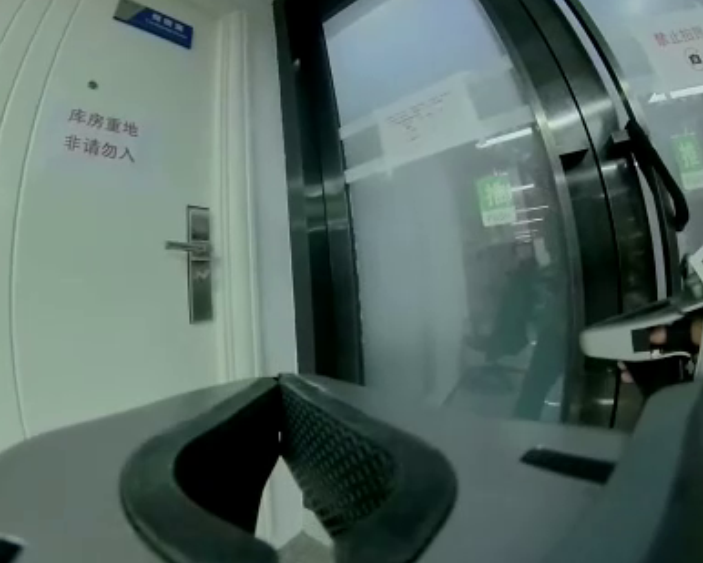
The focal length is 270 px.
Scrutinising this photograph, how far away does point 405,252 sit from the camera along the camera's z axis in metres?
0.895

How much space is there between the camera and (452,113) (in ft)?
2.513

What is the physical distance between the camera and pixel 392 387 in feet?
3.091

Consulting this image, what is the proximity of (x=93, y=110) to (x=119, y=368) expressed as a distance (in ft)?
2.157

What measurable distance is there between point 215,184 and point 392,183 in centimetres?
57.1

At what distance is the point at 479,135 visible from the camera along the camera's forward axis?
0.735m

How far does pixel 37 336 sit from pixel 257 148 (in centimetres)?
84.7

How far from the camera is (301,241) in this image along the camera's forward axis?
0.943 meters

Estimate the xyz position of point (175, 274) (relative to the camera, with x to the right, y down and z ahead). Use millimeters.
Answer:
(-449, -9, 614)

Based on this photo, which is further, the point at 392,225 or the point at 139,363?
the point at 392,225

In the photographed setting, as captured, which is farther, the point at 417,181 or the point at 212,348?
the point at 417,181

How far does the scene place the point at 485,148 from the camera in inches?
28.82

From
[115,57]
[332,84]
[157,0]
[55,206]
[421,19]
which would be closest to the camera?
[55,206]

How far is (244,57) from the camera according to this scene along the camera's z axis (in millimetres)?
764

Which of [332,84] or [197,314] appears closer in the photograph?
[197,314]

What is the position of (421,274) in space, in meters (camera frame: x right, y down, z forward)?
(0.216, -0.020, 0.873)

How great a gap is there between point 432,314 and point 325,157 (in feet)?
2.257

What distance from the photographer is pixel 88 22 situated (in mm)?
319

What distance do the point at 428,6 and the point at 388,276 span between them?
3.260 feet

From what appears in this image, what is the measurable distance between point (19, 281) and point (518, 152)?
4.059ft

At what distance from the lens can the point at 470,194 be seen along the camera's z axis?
0.772 metres

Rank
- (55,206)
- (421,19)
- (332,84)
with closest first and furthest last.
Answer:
(55,206)
(421,19)
(332,84)

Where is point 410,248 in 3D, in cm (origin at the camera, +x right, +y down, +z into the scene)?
(18.7, -10.0, 88.3)
